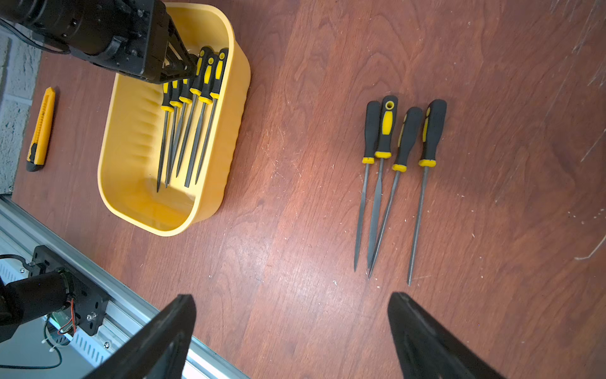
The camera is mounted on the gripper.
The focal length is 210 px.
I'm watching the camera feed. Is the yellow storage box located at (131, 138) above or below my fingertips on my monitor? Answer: above
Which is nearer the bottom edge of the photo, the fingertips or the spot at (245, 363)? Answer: the spot at (245, 363)
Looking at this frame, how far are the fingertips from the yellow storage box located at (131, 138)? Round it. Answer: 33 centimetres
